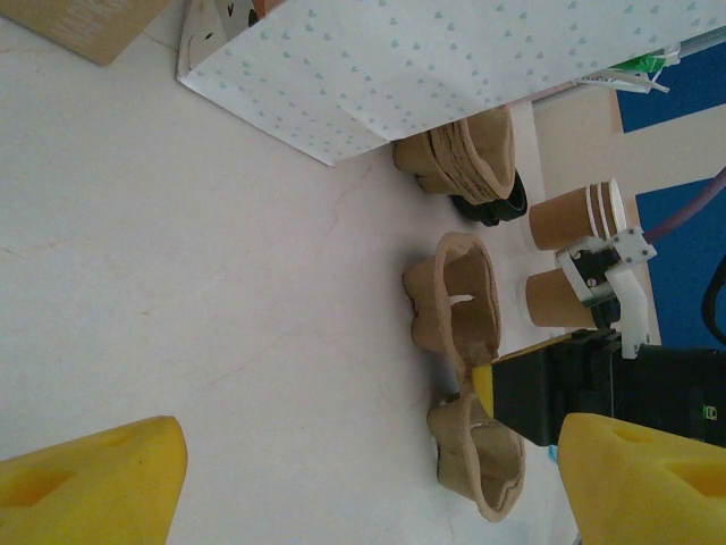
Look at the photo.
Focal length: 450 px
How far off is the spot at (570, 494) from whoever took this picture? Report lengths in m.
approx. 0.090 metres
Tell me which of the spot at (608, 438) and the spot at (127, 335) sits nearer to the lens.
the spot at (608, 438)
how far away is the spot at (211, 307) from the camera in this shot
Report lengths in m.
approx. 0.212 metres
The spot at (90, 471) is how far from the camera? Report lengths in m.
approx. 0.069 metres
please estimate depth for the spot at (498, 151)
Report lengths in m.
approx. 0.388 metres
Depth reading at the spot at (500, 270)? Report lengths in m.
approx. 0.523 metres
